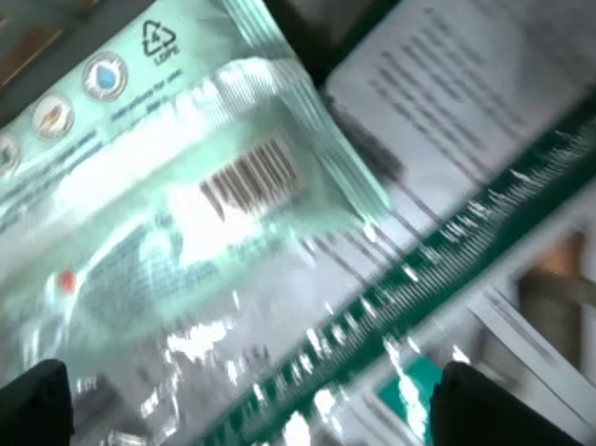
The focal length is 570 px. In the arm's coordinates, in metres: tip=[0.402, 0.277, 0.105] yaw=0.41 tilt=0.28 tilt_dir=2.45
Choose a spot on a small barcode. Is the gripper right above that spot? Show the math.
Small barcode: pixel (255, 183)
Where the gripper would land: (276, 258)
Offset right in the image ≈ -0.006 m
Offset up in the image ≈ 0.024 m
Image right, in the arm's axes = (cos(yaw), sin(yaw)) = (cos(0.41), sin(0.41)) = (0.917, 0.399)
Image up, in the arm's axes = (-sin(yaw), cos(yaw)) = (-0.399, 0.917)
Move = offset right * image right + offset up * image up = -0.006 * (0.917, 0.399) + 0.024 * (-0.399, 0.917) = (-0.015, 0.020) m
Goal = tip + move = (0.402, 0.277) + (-0.015, 0.020) = (0.387, 0.297) m
Distance to move = sqrt((-0.015)^2 + 0.020^2) = 0.025 m
Lined up (within 0.02 m)? 0.025 >= 0.02, so no
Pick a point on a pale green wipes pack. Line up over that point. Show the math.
Pale green wipes pack: pixel (175, 164)
Where the gripper would land: (276, 258)
Offset right in the image ≈ -0.028 m
Offset up in the image ≈ 0.029 m
Image right, in the arm's axes = (cos(yaw), sin(yaw)) = (cos(0.41), sin(0.41)) = (0.917, 0.399)
Image up, in the arm's axes = (-sin(yaw), cos(yaw)) = (-0.399, 0.917)
Move = offset right * image right + offset up * image up = -0.028 * (0.917, 0.399) + 0.029 * (-0.399, 0.917) = (-0.037, 0.015) m
Goal = tip + move = (0.402, 0.277) + (-0.037, 0.015) = (0.365, 0.292) m
Distance to move = sqrt((-0.037)^2 + 0.015^2) = 0.040 m
Already lined up (within 0.02 m)? 0.040 >= 0.02, so no
